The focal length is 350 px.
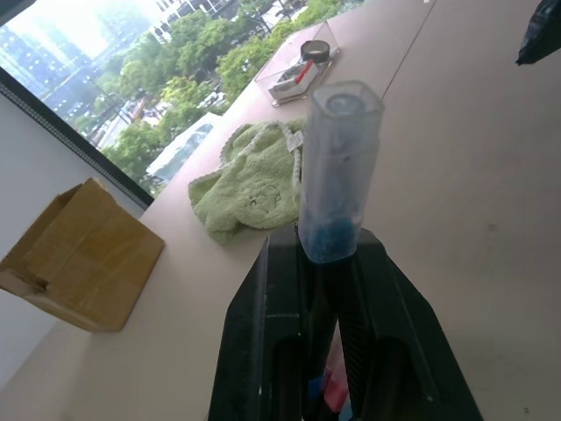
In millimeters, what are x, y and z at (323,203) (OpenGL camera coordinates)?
(8, 2, -64)

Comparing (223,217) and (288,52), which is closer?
(223,217)

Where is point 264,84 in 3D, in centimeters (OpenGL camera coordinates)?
(-3.1, 22.8, -61.9)

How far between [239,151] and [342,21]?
407 millimetres

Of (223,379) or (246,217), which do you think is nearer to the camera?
(223,379)

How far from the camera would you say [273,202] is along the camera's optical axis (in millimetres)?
397

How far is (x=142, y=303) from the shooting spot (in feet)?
1.501

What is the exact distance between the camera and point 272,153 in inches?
17.26

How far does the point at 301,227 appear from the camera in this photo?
0.237 feet

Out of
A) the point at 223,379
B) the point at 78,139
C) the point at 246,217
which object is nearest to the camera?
the point at 223,379

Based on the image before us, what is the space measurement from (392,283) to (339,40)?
677mm

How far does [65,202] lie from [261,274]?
52.7 cm

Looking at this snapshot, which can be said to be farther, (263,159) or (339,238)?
(263,159)

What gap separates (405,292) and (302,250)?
0.022m

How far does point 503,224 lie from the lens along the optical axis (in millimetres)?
222

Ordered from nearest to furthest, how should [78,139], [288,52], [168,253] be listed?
[168,253] → [288,52] → [78,139]

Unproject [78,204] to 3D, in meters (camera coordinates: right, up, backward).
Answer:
(-0.254, 0.008, -0.430)

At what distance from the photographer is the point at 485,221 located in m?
0.232

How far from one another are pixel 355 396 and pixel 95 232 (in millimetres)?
449

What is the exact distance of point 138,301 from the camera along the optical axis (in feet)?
1.527

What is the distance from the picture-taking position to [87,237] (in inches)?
17.01

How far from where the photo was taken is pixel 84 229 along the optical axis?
1.413ft

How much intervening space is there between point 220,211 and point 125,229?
0.162 meters
